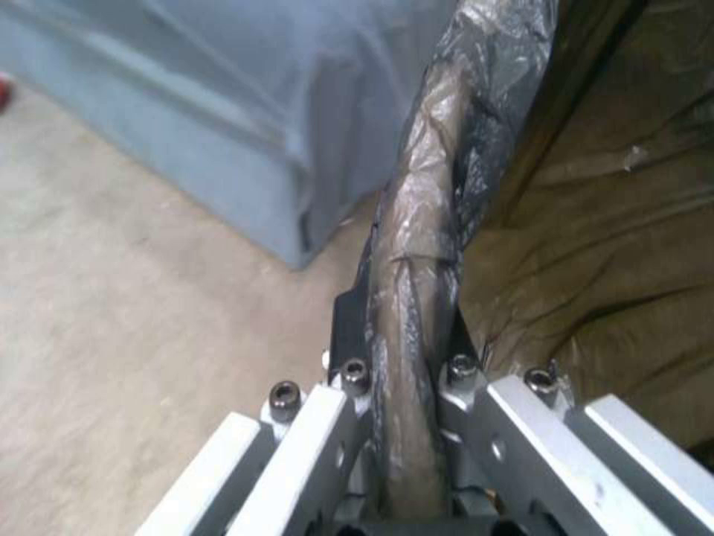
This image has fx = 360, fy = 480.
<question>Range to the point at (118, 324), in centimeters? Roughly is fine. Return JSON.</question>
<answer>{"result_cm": 48}</answer>
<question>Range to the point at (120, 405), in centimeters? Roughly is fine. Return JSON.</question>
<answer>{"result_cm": 42}</answer>
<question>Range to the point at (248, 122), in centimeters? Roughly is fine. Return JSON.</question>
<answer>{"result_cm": 39}</answer>
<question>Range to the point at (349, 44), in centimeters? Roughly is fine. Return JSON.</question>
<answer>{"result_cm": 34}</answer>
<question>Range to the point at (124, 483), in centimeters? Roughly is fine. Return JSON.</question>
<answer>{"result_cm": 38}</answer>
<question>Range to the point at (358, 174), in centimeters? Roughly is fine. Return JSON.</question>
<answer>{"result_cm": 42}</answer>
